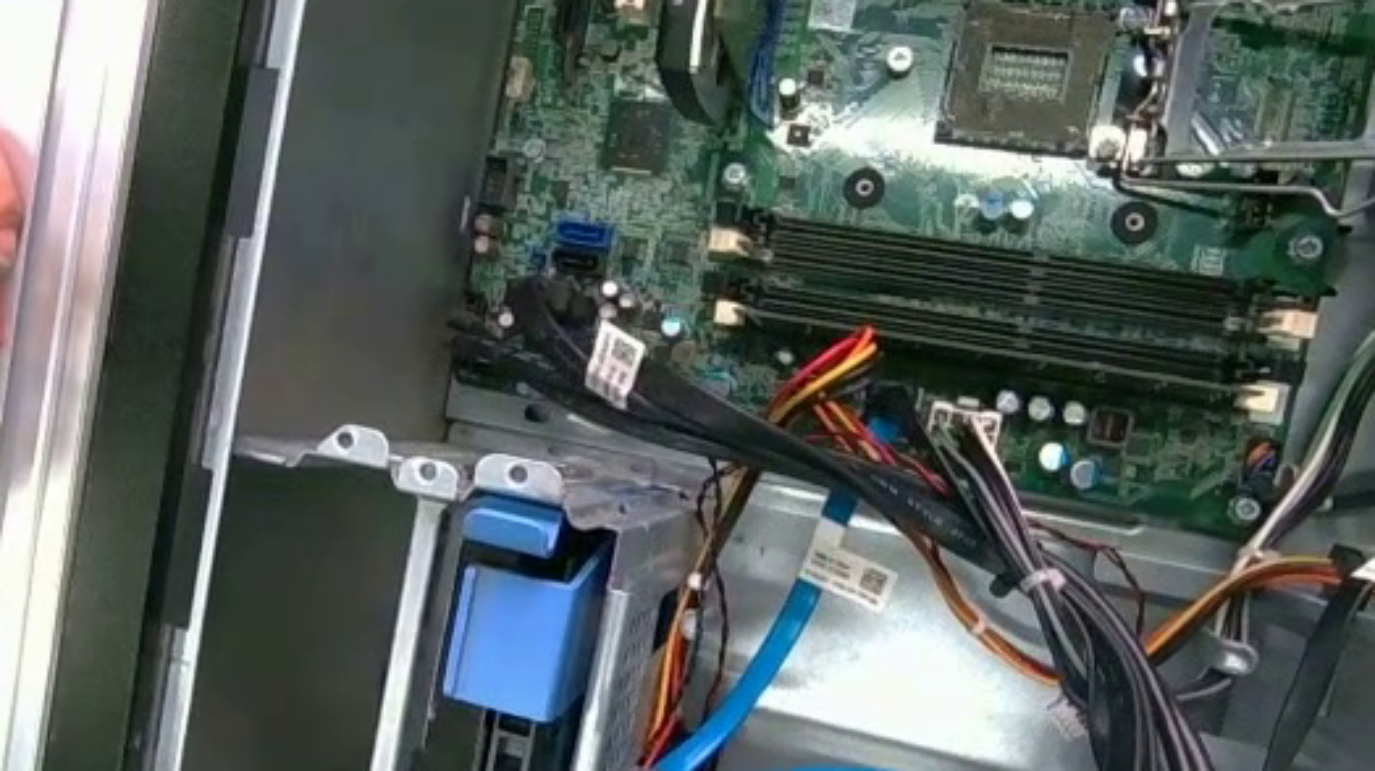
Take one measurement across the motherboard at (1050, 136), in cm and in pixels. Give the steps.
Physical size ≈ 24.7 cm
Edge pixels: (518, 27), (1366, 202)
Apparent size = sqrt((1366 - 518)^2 + (202 - 27)^2) = 866 px
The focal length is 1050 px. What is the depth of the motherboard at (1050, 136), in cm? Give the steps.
Depth = focal length * physical size / apparent size = 1050 * 24.7 / 866 = 29.9 cm
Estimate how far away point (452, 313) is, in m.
0.331
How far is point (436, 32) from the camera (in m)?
0.282
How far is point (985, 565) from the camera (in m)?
0.254
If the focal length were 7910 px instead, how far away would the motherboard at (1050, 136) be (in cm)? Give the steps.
Depth = focal length * physical size / apparent size = 7910 * 24.7 / 866 = 225.6 cm
